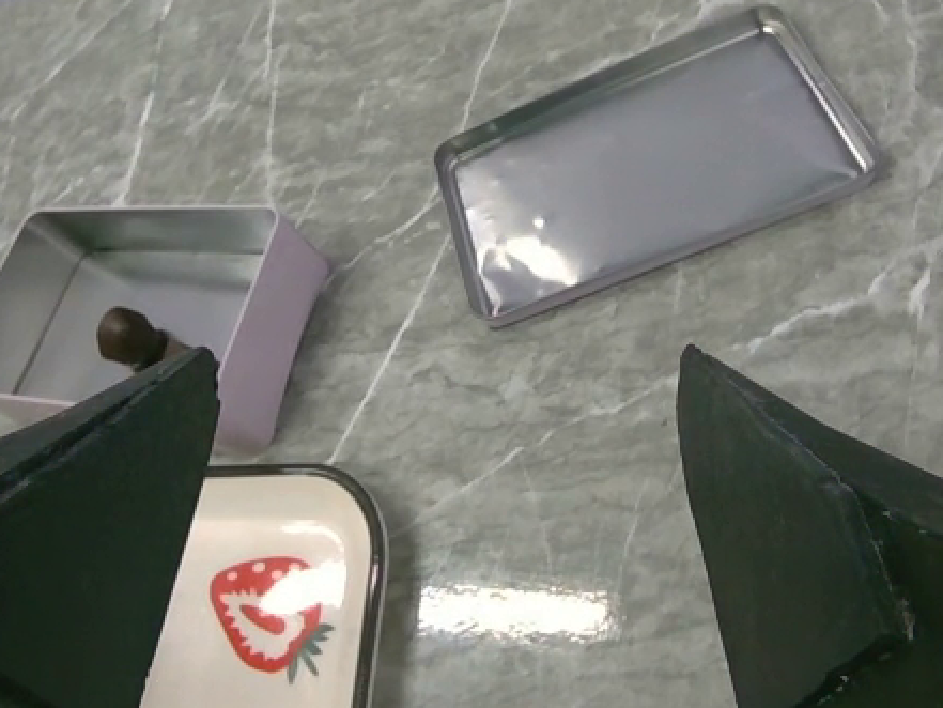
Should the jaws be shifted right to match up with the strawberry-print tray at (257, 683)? no
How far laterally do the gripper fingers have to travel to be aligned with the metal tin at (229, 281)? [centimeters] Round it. Roughly 13 centimeters left.
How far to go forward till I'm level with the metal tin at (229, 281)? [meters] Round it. That'd be 0.21 meters.
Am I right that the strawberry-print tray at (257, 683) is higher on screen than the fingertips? No.
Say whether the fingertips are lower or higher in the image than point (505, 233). In the image, the fingertips appear lower than point (505, 233).
